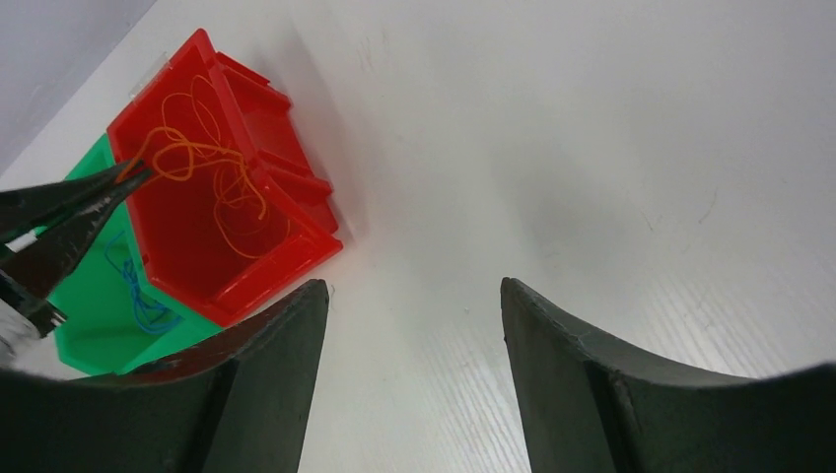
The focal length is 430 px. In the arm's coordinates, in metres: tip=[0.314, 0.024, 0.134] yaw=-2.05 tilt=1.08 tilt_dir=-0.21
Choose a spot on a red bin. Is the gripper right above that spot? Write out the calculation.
Red bin: at (228, 246)
Where the gripper would land: (508, 288)
Offset right in the picture ≈ -0.234 m
Offset up in the picture ≈ 0.037 m
Picture right, in the arm's axes = (cos(yaw), sin(yaw)) = (cos(-2.05), sin(-2.05)) = (-0.461, -0.887)
Picture up, in the arm's axes = (-sin(yaw), cos(yaw)) = (0.887, -0.461)
Move = offset right · picture right + offset up · picture up = -0.234 · (-0.461, -0.887) + 0.037 · (0.887, -0.461) = (0.141, 0.191) m
Target = tip + move = (0.314, 0.024) + (0.141, 0.191) = (0.455, 0.215) m
Distance to move = √(0.141² + 0.191²) = 0.237 m
Lined up (within 0.02 m)? 0.237 ≥ 0.02, so no
